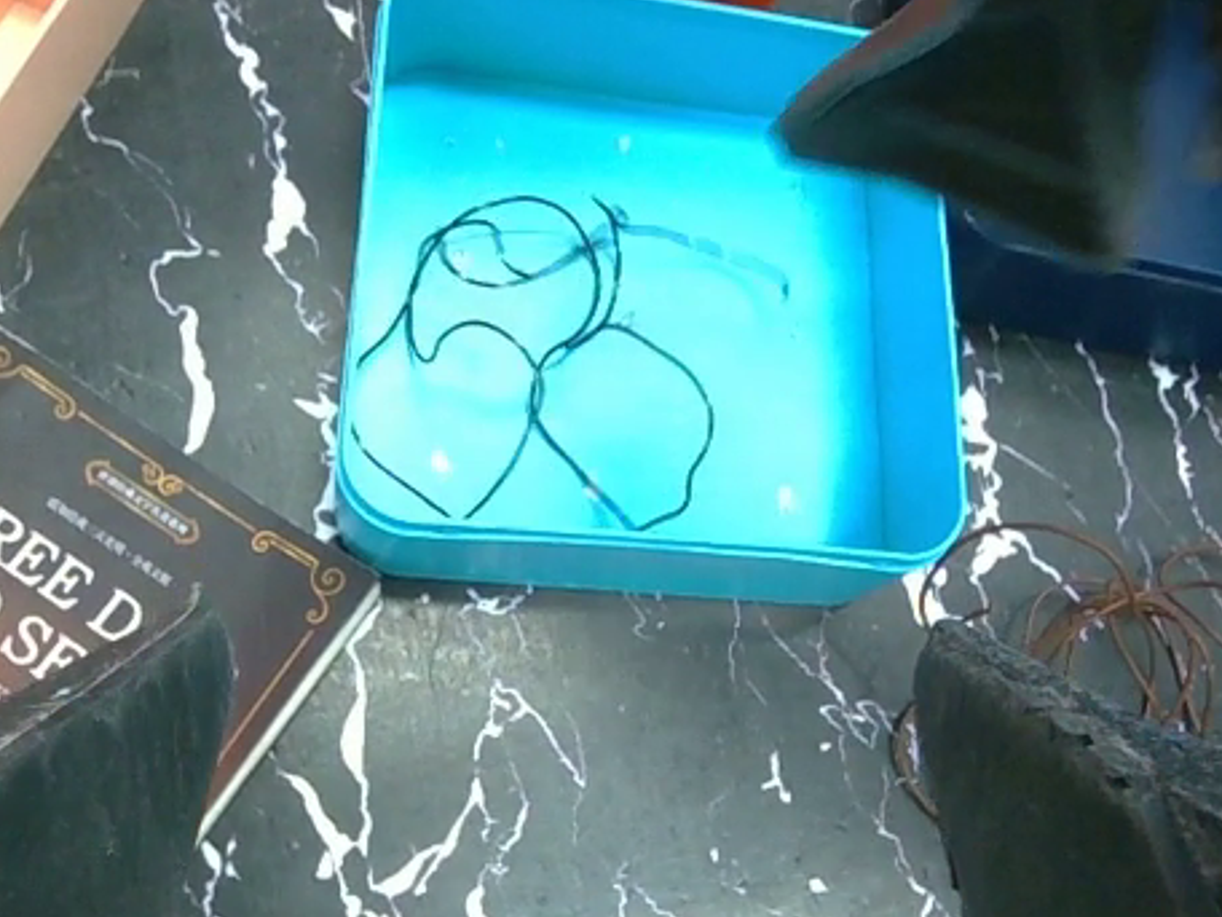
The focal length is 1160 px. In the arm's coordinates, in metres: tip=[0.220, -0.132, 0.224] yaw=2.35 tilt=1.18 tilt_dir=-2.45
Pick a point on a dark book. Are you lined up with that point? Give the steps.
Dark book: at (22, 529)
Going straight down, the gripper lands at: (420, 750)
Offset right in the image ≈ -0.117 m
Offset up in the image ≈ 0.059 m
Image right, in the arm's axes = (cos(yaw), sin(yaw)) = (cos(2.35), sin(2.35)) = (-0.703, 0.711)
Image up, in the arm's axes = (-sin(yaw), cos(yaw)) = (-0.711, -0.703)
Move = offset right · image right + offset up · image up = -0.117 · (-0.703, 0.711) + 0.059 · (-0.711, -0.703) = (0.040, -0.125) m
Target = tip + move = (0.220, -0.132) + (0.040, -0.125) = (0.260, -0.257) m
Distance to move = √(0.040² + (-0.125)²) = 0.131 m
Lined up (within 0.02 m)? 0.131 ≥ 0.02, so no
